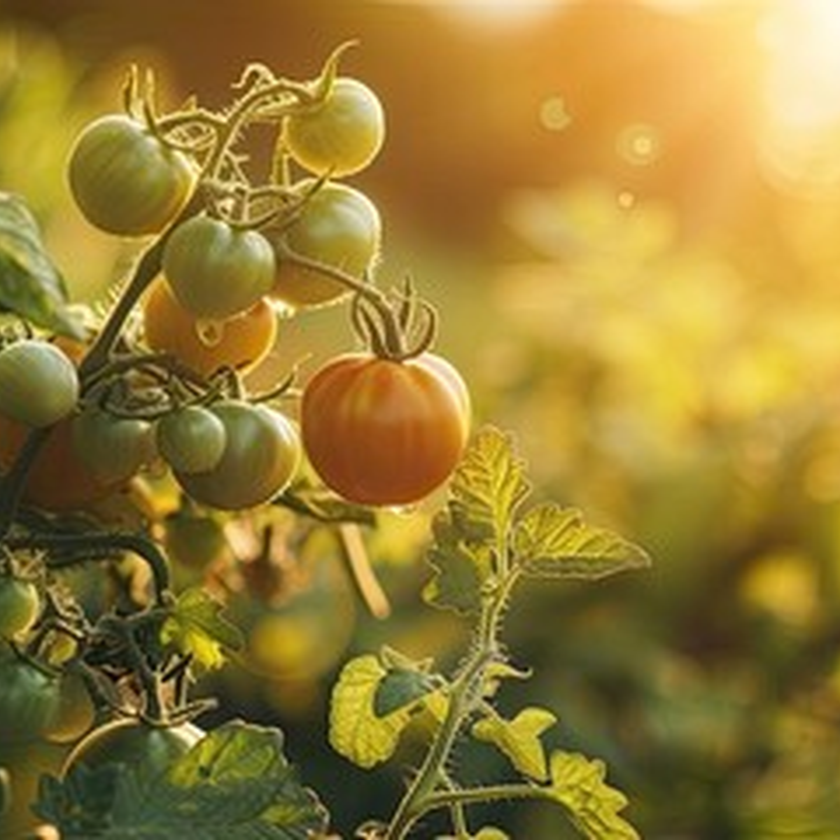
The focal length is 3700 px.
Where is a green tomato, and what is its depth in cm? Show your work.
Location: (134, 747)
Edges: (68, 757), (204, 736)
Size in pixels = sqrt((204 - 68)^2 + (757 - 736)^2) = 138 px
Actual size: about 4.2 cm
Distance from the camera = focal length * actual size / size in pixels = 3700 * 4.2 / 138 = 112.6 cm
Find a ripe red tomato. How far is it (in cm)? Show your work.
Location: (383, 425)
Edges: (302, 435), (470, 418)
Size in pixels = sqrt((470 - 302)^2 + (435 - 418)^2) = 169 px
Actual size: about 5.6 cm
Distance from the camera = focal length * actual size / size in pixels = 3700 * 5.6 / 169 = 122.6 cm
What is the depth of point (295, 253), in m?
1.18
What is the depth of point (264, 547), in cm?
148.3
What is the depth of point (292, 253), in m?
1.17
